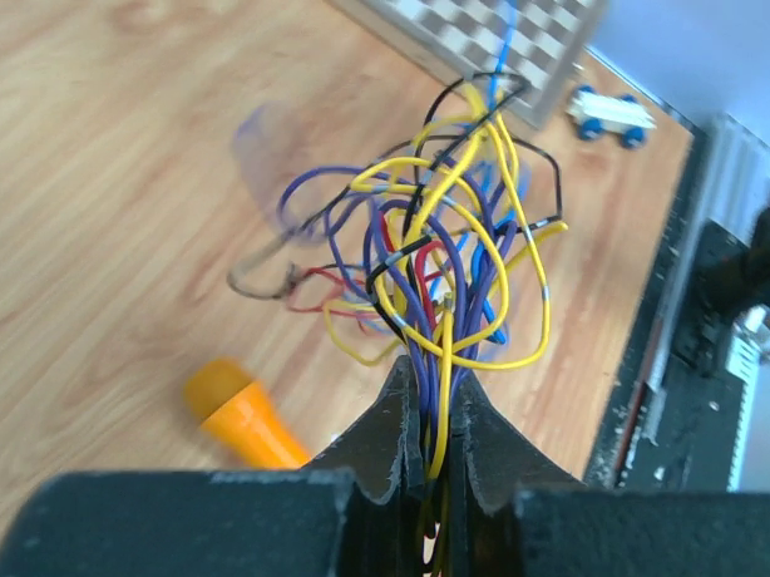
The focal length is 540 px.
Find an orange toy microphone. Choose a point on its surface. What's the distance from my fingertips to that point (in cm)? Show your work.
Where the fingertips would meet: pixel (436, 370), depth ≈ 14.9 cm
Orange toy microphone: pixel (226, 398), depth ≈ 35.0 cm
Ahead = object depth - fingertip depth = 35.0 - 14.9 = 20.1 cm
Right of the fingertips ≈ -13.8 cm
Down from the fingertips ≈ 4.2 cm
Distance = √(ahead² + right² + down²) = √(20.1² + (-13.8)² + 4.2²) = 24.7 cm
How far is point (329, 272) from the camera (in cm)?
45.7
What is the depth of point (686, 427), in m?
0.54
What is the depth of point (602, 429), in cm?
51.3
